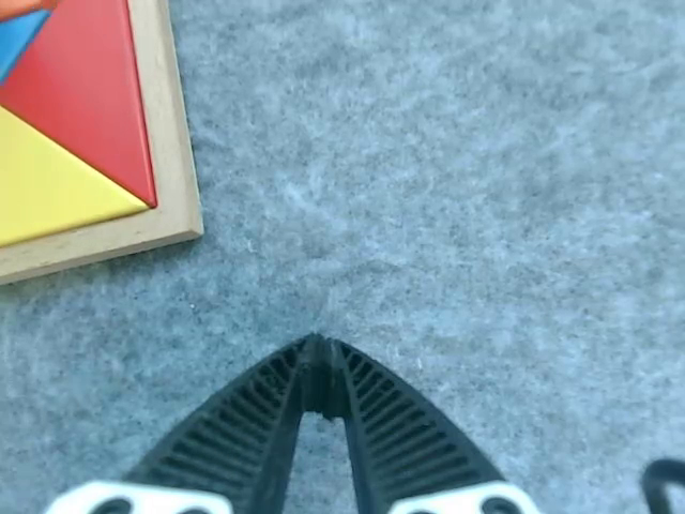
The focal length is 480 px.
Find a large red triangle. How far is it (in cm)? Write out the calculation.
Pixel: (72, 86)
Endpoints: (18, 116), (140, 98)
Apparent size = √((140 − 18)² + (116 − 98)²) = 123 px
Actual size ≈ 3.9 cm
Depth = focal length × actual size ÷ apparent size = 480 × 3.9 ÷ 123 = 15.2 cm
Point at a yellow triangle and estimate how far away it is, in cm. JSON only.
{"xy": [54, 193], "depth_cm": 14.2}
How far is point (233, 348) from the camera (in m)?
0.139
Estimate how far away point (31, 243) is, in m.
0.142
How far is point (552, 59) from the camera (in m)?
0.139
